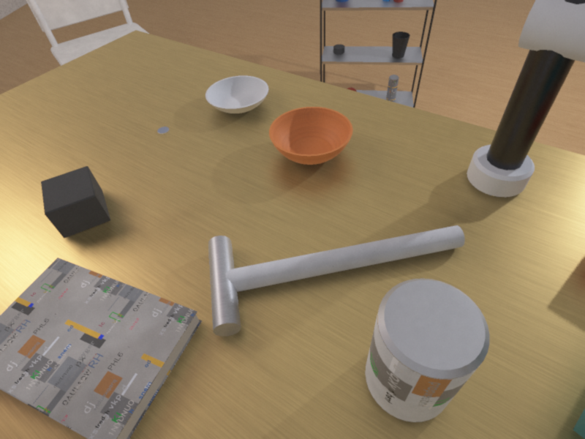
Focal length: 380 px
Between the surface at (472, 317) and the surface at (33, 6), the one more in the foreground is the surface at (472, 317).
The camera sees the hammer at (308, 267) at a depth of 39.9 centimeters.
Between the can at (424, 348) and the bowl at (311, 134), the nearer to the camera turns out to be the can.
